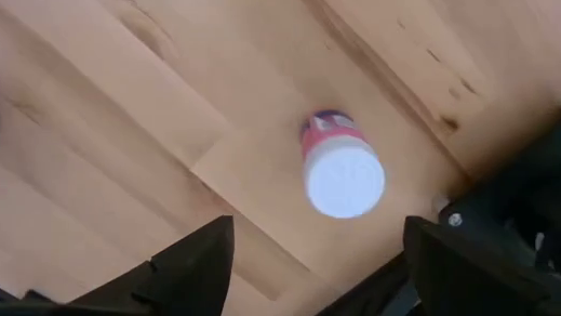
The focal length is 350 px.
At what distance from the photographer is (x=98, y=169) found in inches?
9.79

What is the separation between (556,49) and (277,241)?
0.227 m

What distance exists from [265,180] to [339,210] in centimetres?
9.1

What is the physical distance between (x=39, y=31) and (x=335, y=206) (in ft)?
0.673

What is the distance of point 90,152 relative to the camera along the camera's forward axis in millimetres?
244

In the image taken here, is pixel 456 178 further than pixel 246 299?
No

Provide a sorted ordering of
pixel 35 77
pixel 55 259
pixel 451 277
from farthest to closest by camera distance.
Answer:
1. pixel 55 259
2. pixel 35 77
3. pixel 451 277

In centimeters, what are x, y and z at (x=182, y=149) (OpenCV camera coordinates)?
(-6.8, -0.5, 24.3)

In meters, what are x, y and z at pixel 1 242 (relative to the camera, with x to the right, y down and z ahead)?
(-0.217, 0.066, 0.273)

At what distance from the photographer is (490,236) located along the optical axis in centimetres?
23.5

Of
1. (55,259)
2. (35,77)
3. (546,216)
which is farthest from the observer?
(55,259)

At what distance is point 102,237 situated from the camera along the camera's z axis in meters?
0.270

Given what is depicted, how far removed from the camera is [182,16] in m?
0.212

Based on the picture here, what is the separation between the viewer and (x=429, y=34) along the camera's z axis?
0.213m

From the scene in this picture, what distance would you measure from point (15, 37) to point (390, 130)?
24.3 centimetres

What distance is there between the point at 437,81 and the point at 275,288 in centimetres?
20.0

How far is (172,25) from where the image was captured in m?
0.213

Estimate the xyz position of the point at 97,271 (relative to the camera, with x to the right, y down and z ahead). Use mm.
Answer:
(-148, 92, 282)

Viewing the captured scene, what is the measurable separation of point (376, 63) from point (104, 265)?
0.841 feet

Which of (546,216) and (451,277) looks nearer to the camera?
(451,277)

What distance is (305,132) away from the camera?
217mm

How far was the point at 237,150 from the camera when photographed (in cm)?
24.2

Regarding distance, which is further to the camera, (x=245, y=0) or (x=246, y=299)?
(x=246, y=299)
